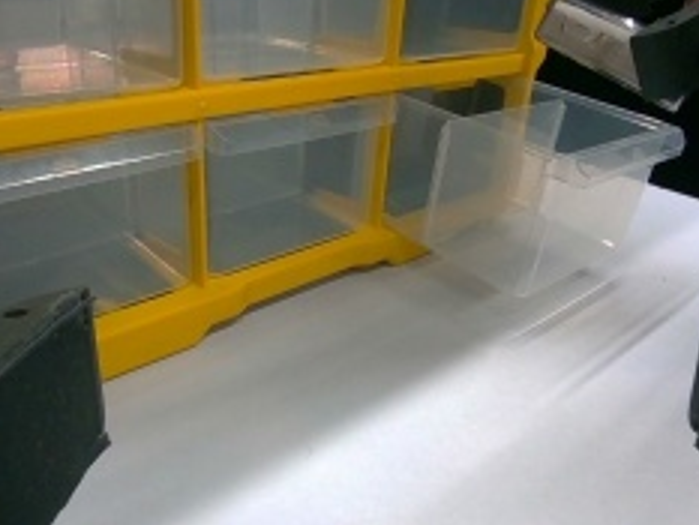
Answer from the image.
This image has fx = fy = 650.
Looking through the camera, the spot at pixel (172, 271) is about 0.307 m away.
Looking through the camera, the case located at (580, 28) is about 0.224 m away.
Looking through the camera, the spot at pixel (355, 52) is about 0.332 m away.
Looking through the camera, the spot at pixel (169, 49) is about 0.262 m away.
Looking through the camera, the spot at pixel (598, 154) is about 0.302 m away.
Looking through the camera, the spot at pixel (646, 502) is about 0.253 m away.
